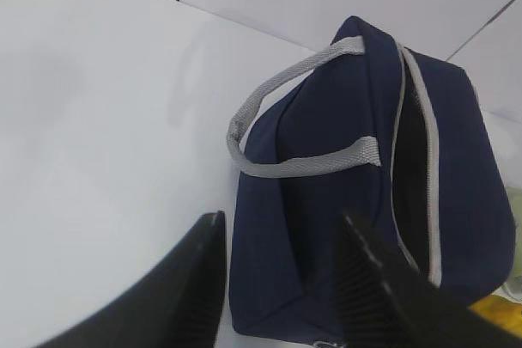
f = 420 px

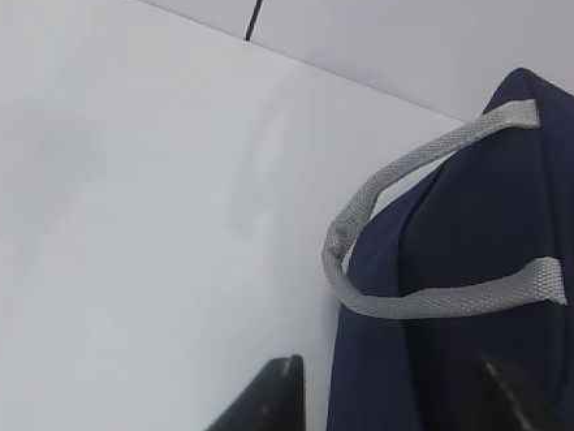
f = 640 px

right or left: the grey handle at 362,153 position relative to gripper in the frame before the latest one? right
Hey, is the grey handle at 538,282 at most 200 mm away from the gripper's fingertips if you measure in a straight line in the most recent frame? yes
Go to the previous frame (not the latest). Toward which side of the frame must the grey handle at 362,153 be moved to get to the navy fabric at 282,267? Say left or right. left
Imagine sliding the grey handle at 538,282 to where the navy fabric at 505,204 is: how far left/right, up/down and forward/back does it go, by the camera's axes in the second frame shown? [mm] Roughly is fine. left 5 mm / up 33 mm / forward 39 mm
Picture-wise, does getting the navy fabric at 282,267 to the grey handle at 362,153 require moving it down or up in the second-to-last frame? up
